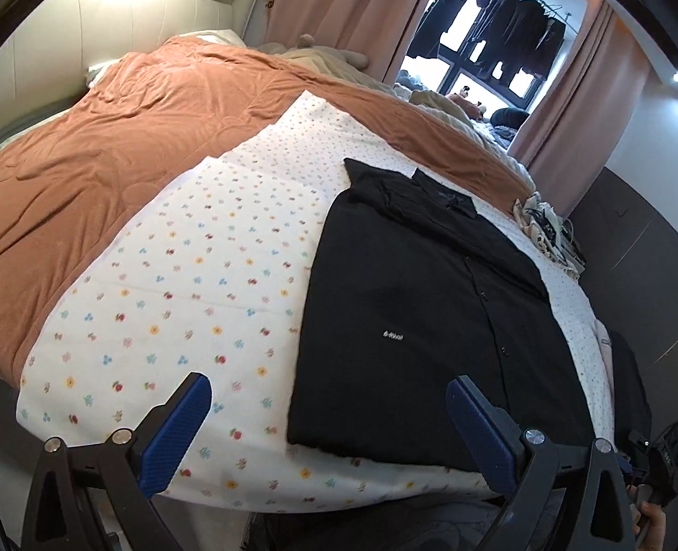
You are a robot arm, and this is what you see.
<question>Estimate depth: the white flower-print blanket near (199, 277). Answer in cm.</question>
<answer>Approximately 22.2 centimeters</answer>
<question>Estimate the camera's range to the orange quilt near (111, 165). Answer in cm.</question>
<answer>Approximately 27.5 centimeters</answer>
<question>In this picture, how far from the camera is the black button-up shirt near (426, 315) (cm)?</question>
<answer>Approximately 29.1 centimeters</answer>
<question>Say the depth of the surface at (151, 292). Answer in cm.</question>
<answer>Approximately 18.9 centimeters</answer>
<question>Tell me the distance from the camera to the surface at (487, 134). Answer in cm.</question>
<answer>Approximately 167.7 centimeters</answer>
